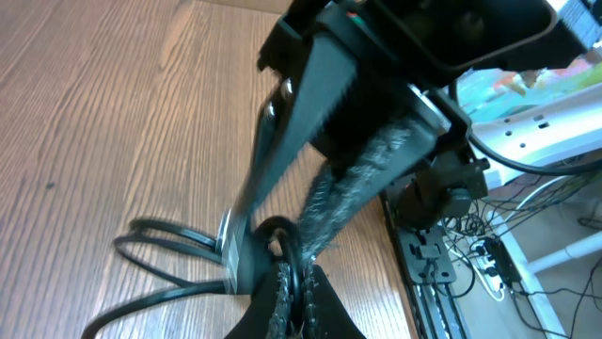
**Which is nearer to us in this shot, pixel [356, 226] or pixel [520, 87]? Return JSON.**
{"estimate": "pixel [356, 226]"}

**Is pixel [362, 69] further back in the scene than pixel [50, 38]? Return JSON.**
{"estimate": false}

**Which one is farther, camera-wise: pixel [15, 67] or pixel [96, 176]? Return JSON.**
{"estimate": "pixel [15, 67]"}

